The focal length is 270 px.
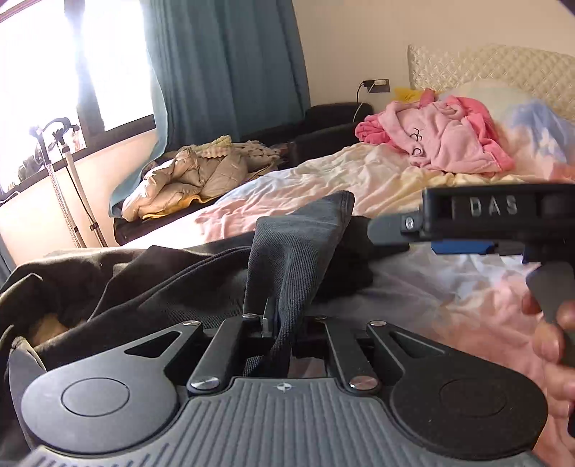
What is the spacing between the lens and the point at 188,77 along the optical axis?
53.08 inches

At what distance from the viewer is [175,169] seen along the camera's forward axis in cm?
112.8

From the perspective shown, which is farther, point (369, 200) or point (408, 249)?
point (369, 200)

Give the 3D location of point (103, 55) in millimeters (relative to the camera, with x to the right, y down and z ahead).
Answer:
(-1167, -1195, 1121)

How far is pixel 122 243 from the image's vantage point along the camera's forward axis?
1109mm

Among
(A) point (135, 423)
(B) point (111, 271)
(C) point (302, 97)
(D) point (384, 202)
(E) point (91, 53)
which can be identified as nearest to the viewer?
(A) point (135, 423)

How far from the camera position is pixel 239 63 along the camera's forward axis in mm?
1515

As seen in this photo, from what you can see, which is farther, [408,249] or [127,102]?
[127,102]

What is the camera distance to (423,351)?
7.4 centimetres

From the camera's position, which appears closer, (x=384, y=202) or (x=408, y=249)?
(x=408, y=249)

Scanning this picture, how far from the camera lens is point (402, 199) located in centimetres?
49.1

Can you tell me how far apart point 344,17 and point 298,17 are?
1.554ft

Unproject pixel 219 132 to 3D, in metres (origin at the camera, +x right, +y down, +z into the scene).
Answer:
(-0.415, -0.699, 1.594)

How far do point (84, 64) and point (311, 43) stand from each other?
161.1cm

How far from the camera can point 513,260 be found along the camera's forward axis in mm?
272

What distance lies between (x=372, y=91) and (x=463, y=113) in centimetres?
92.2

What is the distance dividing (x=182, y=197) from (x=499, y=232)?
115.1 cm

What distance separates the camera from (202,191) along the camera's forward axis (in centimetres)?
117.7

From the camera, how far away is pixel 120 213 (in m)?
1.169

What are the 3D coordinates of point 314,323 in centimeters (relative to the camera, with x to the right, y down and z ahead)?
(1.2, 3.3, 10.5)

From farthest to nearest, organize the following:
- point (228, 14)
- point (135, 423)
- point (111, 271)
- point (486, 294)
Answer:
point (228, 14)
point (111, 271)
point (486, 294)
point (135, 423)

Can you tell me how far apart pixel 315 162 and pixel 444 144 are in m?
0.381

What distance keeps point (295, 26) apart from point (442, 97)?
4.702ft
